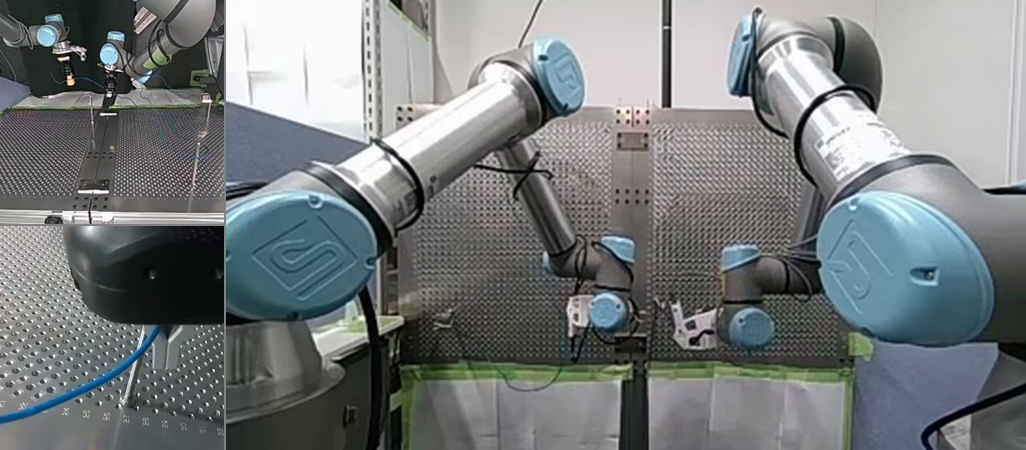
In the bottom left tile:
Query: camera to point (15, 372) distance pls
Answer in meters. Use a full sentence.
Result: The distance between the lens and point (15, 372) is 0.337 meters.
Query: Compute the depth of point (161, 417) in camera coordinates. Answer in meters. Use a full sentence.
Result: The camera sees point (161, 417) at a depth of 0.309 meters.
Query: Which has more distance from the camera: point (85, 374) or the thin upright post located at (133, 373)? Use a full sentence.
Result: Depth comparison of the thin upright post located at (133, 373) and point (85, 374): the farther is point (85, 374).
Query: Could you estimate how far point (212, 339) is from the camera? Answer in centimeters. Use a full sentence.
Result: Measured from the camera, point (212, 339) is 43.8 centimeters away.
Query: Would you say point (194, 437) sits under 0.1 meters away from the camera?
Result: No.
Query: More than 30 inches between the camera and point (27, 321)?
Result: No.
